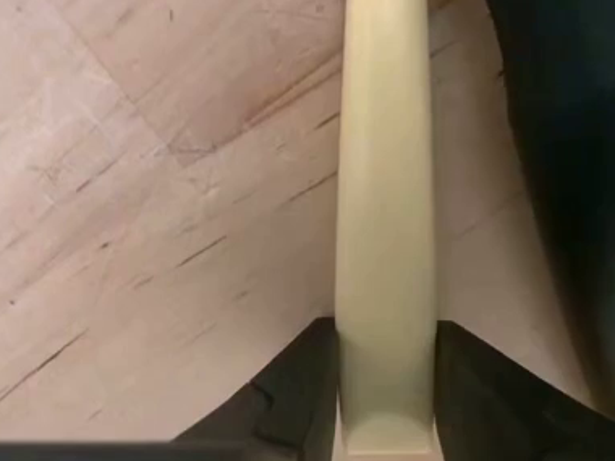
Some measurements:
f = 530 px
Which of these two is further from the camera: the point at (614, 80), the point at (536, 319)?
the point at (536, 319)
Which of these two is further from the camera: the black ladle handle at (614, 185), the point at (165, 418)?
the point at (165, 418)
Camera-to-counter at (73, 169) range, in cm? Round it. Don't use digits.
ten centimetres
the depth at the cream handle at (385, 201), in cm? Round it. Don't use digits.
nine centimetres
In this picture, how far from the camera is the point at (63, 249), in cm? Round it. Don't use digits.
ten centimetres
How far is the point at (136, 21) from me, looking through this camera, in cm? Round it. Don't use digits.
nine centimetres
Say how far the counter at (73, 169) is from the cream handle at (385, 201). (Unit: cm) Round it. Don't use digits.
six centimetres
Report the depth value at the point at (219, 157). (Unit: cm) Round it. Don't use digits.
ten centimetres
